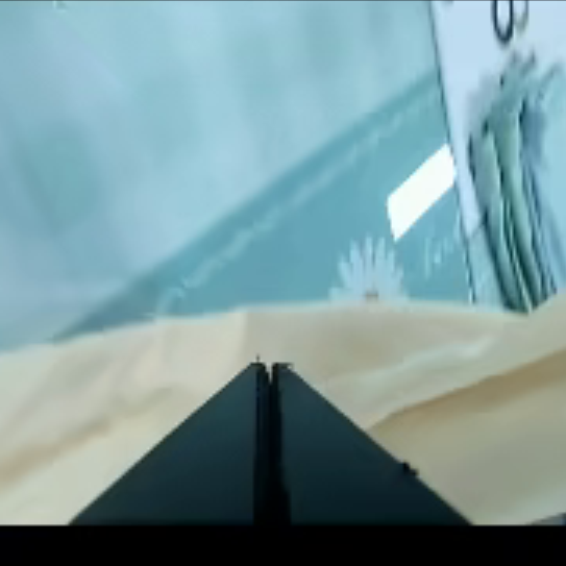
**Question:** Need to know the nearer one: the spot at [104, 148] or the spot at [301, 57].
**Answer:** In the depth comparison of the spot at [104, 148] and the spot at [301, 57], the closer one is the spot at [104, 148].

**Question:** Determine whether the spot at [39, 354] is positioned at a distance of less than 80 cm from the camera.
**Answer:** yes

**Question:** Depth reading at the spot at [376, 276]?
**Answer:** From the lens, the spot at [376, 276] is about 58.1 cm away.

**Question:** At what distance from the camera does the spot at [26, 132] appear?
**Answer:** The spot at [26, 132] appears at a camera distance of 32.8 cm.

